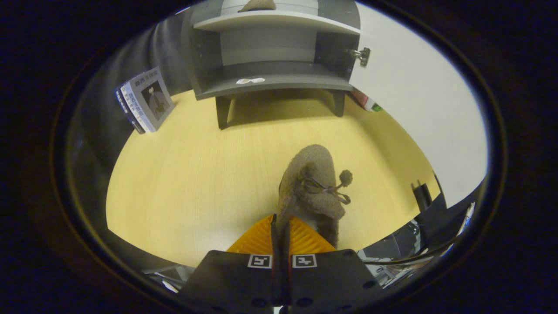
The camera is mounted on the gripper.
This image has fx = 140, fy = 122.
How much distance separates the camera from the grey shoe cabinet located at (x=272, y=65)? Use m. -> 0.309 m
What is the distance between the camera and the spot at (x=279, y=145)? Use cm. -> 29.0 cm
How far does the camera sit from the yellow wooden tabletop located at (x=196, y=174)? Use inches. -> 9.7 in
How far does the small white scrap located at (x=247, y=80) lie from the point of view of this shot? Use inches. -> 8.8 in
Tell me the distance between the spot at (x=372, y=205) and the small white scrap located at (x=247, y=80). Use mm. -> 356 mm
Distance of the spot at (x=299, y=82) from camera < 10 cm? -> nope
